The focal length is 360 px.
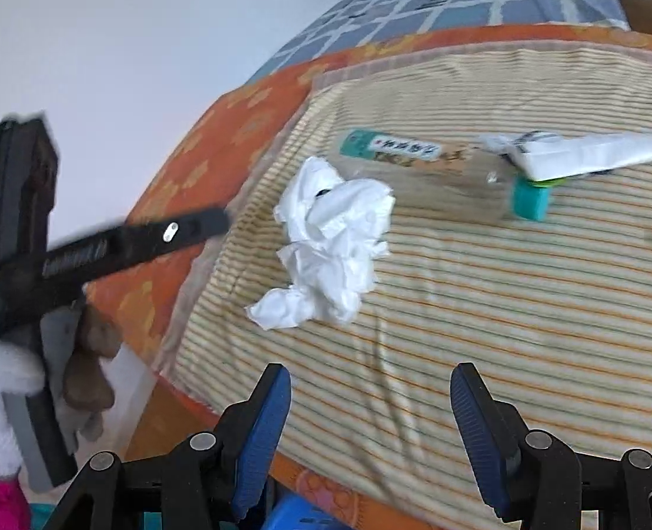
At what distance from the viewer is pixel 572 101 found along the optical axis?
0.26 meters

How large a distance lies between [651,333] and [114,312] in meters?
0.70

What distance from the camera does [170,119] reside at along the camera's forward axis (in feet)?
2.80

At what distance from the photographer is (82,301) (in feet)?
0.59

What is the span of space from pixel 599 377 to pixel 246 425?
0.19 meters

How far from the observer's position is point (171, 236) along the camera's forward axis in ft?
0.59

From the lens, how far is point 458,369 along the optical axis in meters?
0.11

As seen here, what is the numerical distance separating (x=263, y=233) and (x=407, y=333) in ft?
0.67

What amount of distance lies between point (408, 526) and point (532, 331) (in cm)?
14.3

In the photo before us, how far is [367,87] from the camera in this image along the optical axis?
0.45 meters

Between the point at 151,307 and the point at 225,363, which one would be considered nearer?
the point at 225,363

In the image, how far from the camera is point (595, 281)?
0.18m

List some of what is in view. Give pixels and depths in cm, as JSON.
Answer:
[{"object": "green-and-tan label", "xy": [395, 148], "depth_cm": 26.3}, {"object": "white squeezed tube", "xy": [595, 151], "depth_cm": 18.1}]

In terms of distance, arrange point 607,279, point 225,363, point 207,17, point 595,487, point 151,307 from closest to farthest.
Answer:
point 595,487 → point 607,279 → point 225,363 → point 151,307 → point 207,17

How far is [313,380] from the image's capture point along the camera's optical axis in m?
0.26

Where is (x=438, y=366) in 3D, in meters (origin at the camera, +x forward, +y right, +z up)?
(0.213, 0.070, -0.063)

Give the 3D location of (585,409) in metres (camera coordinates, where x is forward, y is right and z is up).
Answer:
(0.151, 0.142, -0.080)

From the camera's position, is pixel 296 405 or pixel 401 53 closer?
pixel 296 405
